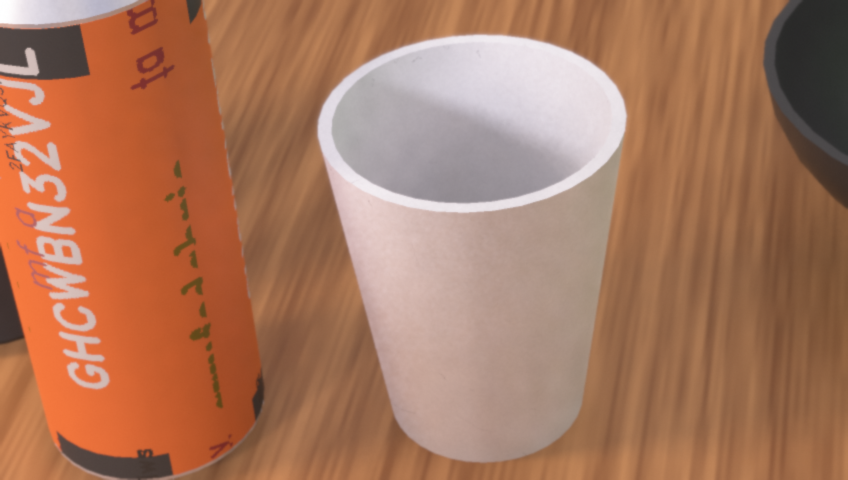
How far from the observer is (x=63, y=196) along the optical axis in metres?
0.382

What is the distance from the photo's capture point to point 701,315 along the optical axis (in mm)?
475

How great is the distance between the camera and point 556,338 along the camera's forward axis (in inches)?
16.34

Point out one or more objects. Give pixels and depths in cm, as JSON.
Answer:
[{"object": "cup", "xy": [484, 270], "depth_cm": 39.1}]

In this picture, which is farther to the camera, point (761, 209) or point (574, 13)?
point (574, 13)

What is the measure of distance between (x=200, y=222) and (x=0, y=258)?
8.3 cm

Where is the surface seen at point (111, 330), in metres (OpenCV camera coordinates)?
(-0.068, 0.020, 0.405)

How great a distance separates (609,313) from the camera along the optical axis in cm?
47.7

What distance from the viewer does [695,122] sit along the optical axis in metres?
0.541

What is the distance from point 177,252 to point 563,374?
3.70 inches

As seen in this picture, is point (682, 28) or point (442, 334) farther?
point (682, 28)

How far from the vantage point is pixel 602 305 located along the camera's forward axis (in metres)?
0.480

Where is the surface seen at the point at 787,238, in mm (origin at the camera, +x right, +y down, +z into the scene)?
(98, 0, 497)

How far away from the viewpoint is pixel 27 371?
474 mm

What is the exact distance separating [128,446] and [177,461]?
1.2cm

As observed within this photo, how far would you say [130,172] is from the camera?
1.250 feet

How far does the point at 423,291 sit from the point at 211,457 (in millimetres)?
74

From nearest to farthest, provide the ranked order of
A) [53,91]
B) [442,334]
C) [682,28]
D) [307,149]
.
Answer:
[53,91] < [442,334] < [307,149] < [682,28]
